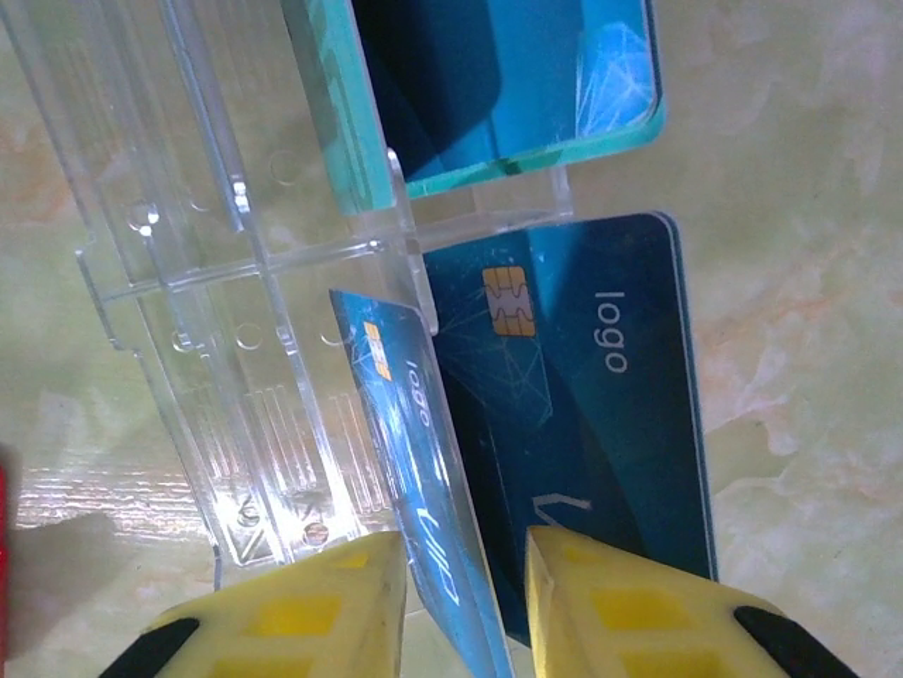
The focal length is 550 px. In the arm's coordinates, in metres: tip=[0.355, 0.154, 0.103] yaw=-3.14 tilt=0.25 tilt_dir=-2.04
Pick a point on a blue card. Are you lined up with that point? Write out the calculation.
Blue card: pixel (387, 338)
Where the gripper would land: (463, 546)
Error right in the image ≈ -0.011 m
Error up in the image ≈ 0.035 m
Image right, in the arm's axes = (cos(yaw), sin(yaw)) = (cos(-3.14), sin(-3.14)) = (-1.000, -0.002)
Image up, in the arm's axes = (-sin(yaw), cos(yaw)) = (0.002, -1.000)
Move = error right × image right + error up × image up = -0.011 × (-1.000, -0.002) + 0.035 × (0.002, -1.000) = (0.011, -0.035) m
Target = tip + move = (0.355, 0.154) + (0.011, -0.035) = (0.366, 0.119) m
Distance to move = √(0.011² + (-0.035)²) = 0.037 m
Lined up (within 0.02 m)? 0.037 ≥ 0.02, so no
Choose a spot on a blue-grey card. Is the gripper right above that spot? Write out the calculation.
Blue-grey card: pixel (566, 353)
Where the gripper would land: (463, 546)
Error right in the image ≈ 0.015 m
Error up in the image ≈ 0.036 m
Image right, in the arm's axes = (cos(yaw), sin(yaw)) = (cos(-3.14), sin(-3.14)) = (-1.000, -0.002)
Image up, in the arm's axes = (-sin(yaw), cos(yaw)) = (0.002, -1.000)
Move = error right × image right + error up × image up = 0.015 × (-1.000, -0.002) + 0.036 × (0.002, -1.000) = (-0.015, -0.036) m
Target = tip + move = (0.355, 0.154) + (-0.015, -0.036) = (0.340, 0.118) m
Distance to move = √((-0.015)² + (-0.036)²) = 0.039 m
Lined up (within 0.02 m)? 0.039 ≥ 0.02, so no
